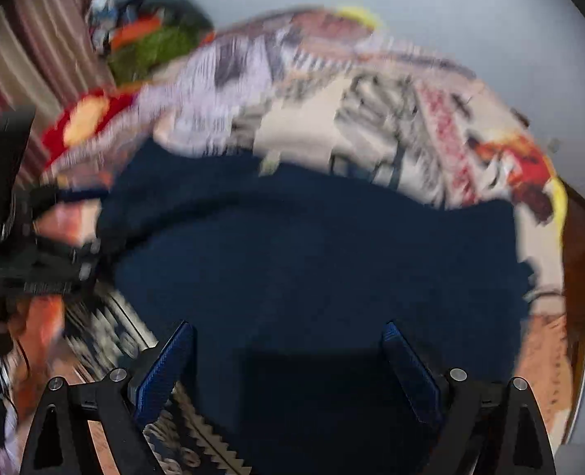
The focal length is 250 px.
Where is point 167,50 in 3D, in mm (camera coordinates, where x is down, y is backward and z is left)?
(-1147, -1072, 739)

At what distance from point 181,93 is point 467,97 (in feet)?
1.707

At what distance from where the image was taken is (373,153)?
214 millimetres

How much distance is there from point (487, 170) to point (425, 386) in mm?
278

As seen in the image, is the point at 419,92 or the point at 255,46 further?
the point at 255,46

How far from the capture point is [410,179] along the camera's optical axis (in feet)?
0.665

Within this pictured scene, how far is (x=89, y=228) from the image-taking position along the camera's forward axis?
0.283 meters

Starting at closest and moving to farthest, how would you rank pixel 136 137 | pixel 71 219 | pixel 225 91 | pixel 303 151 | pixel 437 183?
pixel 437 183 → pixel 303 151 → pixel 71 219 → pixel 136 137 → pixel 225 91

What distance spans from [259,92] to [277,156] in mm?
231

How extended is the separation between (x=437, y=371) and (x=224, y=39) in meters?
0.679

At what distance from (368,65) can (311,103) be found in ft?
0.841

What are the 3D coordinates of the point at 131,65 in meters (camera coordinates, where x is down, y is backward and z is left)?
(-1.065, -1.025, 0.959)

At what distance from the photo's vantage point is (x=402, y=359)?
87 millimetres

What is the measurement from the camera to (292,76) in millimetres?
399

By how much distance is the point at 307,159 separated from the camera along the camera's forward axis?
0.769 ft

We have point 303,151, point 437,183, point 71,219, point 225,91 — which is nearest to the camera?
point 437,183

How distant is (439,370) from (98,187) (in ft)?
1.019

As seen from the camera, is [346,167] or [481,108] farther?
[481,108]

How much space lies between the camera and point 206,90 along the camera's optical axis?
1.359ft

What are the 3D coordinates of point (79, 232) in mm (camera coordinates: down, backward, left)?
(-12, -273, 313)

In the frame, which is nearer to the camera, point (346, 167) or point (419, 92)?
point (346, 167)

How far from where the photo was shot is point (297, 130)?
0.236 meters

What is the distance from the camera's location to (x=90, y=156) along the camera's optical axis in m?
0.326
